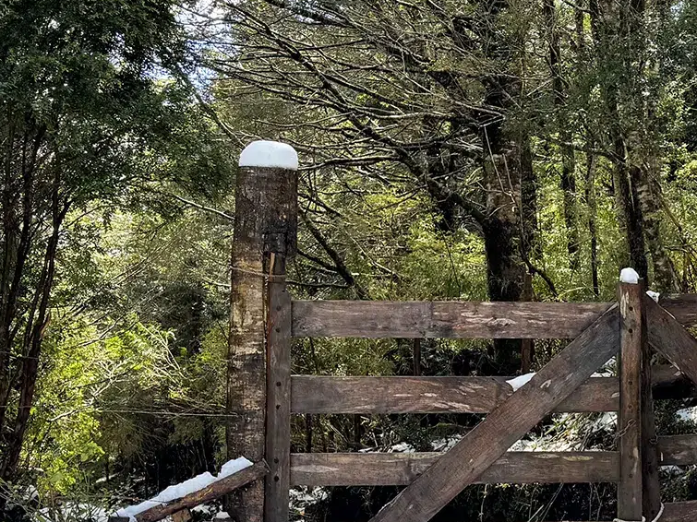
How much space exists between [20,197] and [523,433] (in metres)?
5.19

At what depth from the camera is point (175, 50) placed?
912 centimetres

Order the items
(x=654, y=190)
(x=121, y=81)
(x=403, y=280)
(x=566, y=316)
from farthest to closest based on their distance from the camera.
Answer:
(x=403, y=280) → (x=654, y=190) → (x=121, y=81) → (x=566, y=316)

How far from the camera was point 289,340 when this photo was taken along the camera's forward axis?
574cm

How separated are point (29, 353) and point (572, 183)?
6991 mm

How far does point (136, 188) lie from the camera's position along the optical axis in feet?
30.9

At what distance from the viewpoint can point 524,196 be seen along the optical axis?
12.4 m

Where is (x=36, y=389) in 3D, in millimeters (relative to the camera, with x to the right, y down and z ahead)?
(-2772, 1163, 10763)

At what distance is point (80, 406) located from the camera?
10.0 meters

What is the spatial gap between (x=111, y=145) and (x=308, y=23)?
3.64m

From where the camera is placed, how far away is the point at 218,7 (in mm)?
12036

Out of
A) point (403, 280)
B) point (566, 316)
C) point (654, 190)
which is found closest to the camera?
point (566, 316)

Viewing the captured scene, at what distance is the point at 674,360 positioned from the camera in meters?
5.80

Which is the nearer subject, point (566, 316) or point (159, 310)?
point (566, 316)

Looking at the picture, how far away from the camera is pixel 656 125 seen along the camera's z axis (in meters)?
11.0

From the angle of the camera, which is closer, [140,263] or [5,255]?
[5,255]

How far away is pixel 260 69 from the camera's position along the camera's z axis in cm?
1256

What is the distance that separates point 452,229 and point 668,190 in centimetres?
266

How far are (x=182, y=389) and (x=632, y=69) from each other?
7.19 m

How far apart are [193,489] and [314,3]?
7.12m

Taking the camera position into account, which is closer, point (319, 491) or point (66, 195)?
point (66, 195)

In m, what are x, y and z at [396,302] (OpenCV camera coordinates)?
(0.24, 0.21, 5.64)

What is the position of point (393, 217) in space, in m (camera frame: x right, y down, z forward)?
(0.57, -0.53, 14.01)
